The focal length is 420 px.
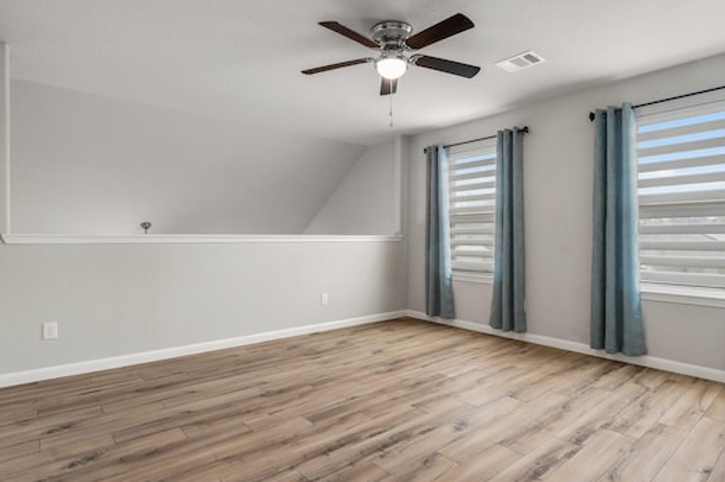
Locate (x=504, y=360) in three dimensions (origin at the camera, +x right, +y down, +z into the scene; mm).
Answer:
(1219, 1022, 3599)

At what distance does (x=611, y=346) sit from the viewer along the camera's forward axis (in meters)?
3.47

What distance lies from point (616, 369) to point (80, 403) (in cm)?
384

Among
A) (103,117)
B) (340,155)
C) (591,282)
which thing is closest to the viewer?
(591,282)

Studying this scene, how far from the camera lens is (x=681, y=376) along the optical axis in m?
3.13

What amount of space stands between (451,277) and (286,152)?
275cm

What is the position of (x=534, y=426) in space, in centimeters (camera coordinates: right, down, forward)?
(96, 104, 233)

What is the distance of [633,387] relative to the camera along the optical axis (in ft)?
9.57

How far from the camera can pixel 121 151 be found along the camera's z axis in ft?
15.6

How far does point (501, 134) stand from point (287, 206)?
12.0ft

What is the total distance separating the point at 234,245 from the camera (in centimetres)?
410

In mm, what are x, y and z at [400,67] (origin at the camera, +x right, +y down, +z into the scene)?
(243, -1087, 2647)

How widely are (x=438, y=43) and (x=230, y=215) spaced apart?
174 inches

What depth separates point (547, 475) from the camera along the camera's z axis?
186cm

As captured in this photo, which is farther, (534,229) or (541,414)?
(534,229)

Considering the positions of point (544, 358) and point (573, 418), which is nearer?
point (573, 418)

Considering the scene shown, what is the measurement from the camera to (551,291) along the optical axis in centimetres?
403

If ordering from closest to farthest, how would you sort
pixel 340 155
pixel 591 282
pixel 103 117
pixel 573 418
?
pixel 573 418, pixel 591 282, pixel 103 117, pixel 340 155

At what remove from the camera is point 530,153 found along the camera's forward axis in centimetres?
418

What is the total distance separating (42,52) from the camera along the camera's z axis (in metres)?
3.11

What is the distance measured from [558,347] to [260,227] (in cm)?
474

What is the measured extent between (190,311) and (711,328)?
4.18 m

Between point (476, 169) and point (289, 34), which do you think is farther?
point (476, 169)
